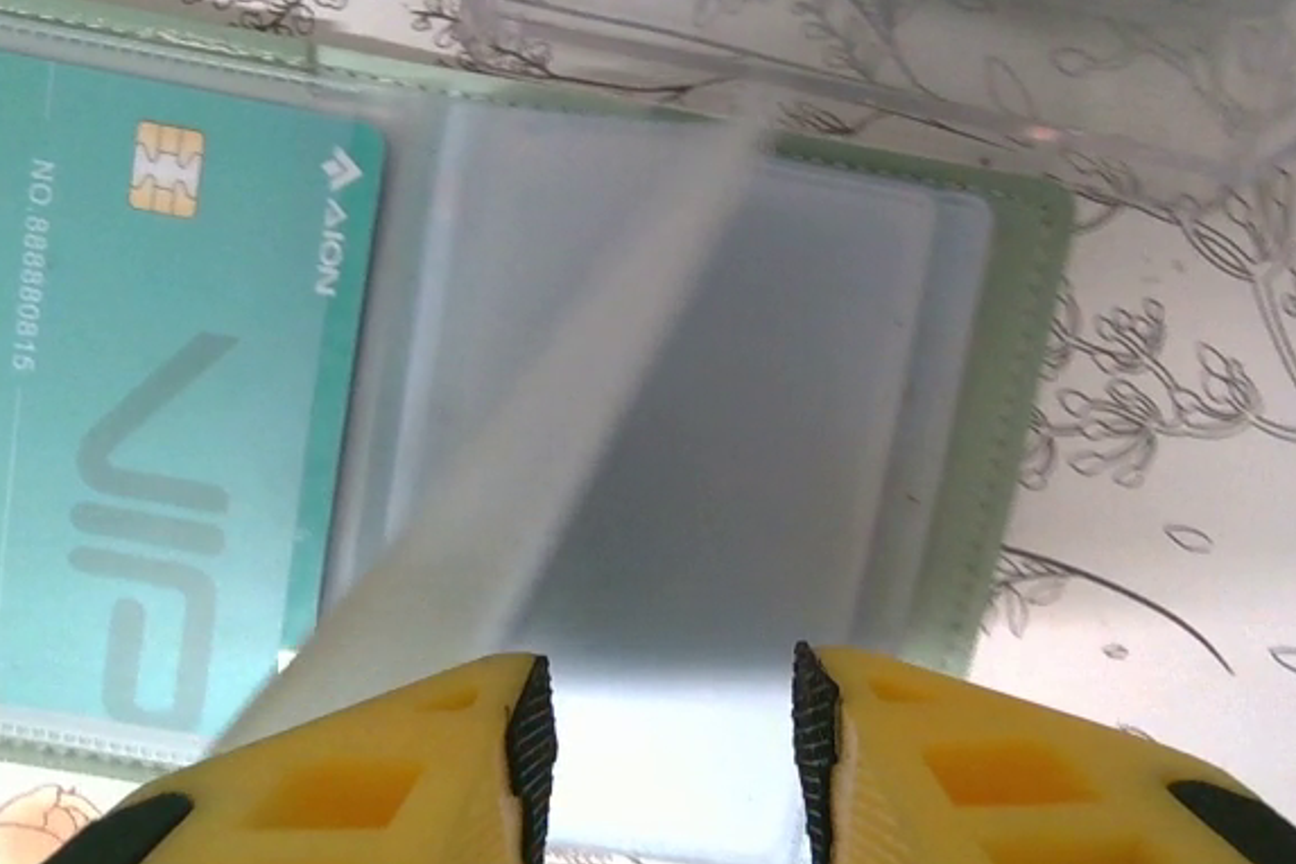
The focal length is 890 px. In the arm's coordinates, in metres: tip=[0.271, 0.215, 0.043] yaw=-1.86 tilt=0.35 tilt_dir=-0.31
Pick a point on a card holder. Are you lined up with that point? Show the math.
Card holder: at (1021, 356)
Where the gripper would land: (670, 585)
Offset right in the picture ~ 0.049 m
Offset up in the picture ~ 0.031 m
Picture right, in the arm's axes = (cos(yaw), sin(yaw)) = (cos(-1.86), sin(-1.86)) = (-0.285, -0.958)
Picture up, in the arm's axes = (-sin(yaw), cos(yaw)) = (0.958, -0.285)
Move = offset right * picture right + offset up * picture up = 0.049 * (-0.285, -0.958) + 0.031 * (0.958, -0.285) = (0.016, -0.056) m
Target = tip + move = (0.271, 0.215) + (0.016, -0.056) = (0.287, 0.159) m
Distance to move = sqrt(0.016**2 + (-0.056)**2) = 0.058 m
Lined up (within 0.02 m)? 0.058 >= 0.02, so no
